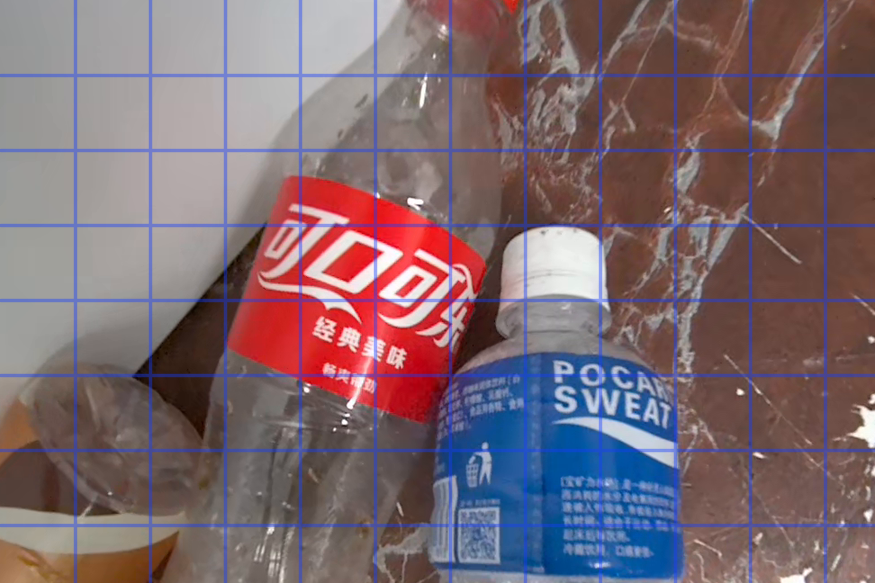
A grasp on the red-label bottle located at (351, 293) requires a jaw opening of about 5.7 centimeters.
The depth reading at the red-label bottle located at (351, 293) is 14.6 centimeters.
